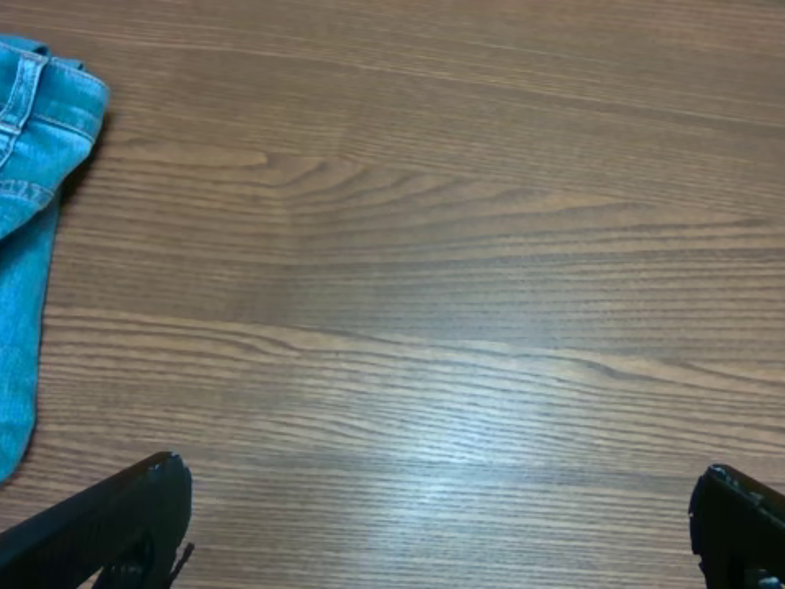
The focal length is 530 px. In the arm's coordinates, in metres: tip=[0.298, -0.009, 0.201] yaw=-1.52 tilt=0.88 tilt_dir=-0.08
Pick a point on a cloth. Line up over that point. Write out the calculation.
Cloth: pixel (12, 100)
Where the gripper would land: (378, 512)
Gap right in the picture ≈ -0.220 m
Gap up in the picture ≈ 0.208 m
Picture right, in the arm's axes = (cos(yaw), sin(yaw)) = (cos(-1.52), sin(-1.52)) = (0.051, -0.999)
Picture up, in the arm's axes = (-sin(yaw), cos(yaw)) = (0.999, 0.051)
Move = gap right · picture right + gap up · picture up = -0.220 · (0.051, -0.999) + 0.208 · (0.999, 0.051) = (0.197, 0.230) m
New position = tip + move = (0.298, -0.009) + (0.197, 0.230) = (0.495, 0.221) m
Length of the move = √(0.197² + 0.230²) = 0.303 m
Already lined up (within 0.02 m)? 0.303 ≥ 0.02, so no
